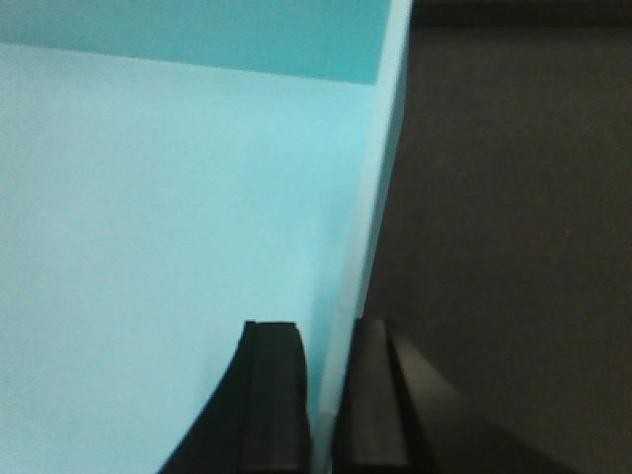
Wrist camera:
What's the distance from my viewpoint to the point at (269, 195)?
approx. 21.7 centimetres
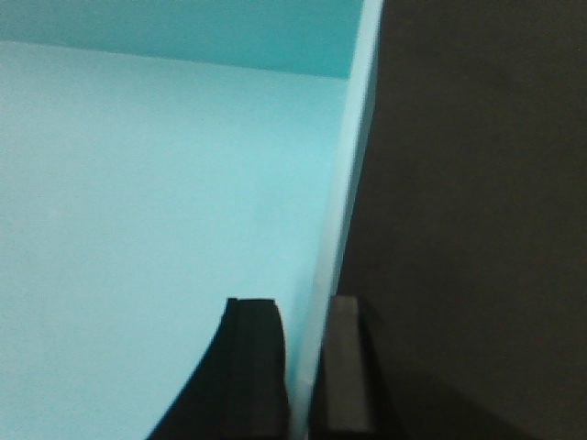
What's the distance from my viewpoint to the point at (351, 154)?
approx. 11.2 centimetres
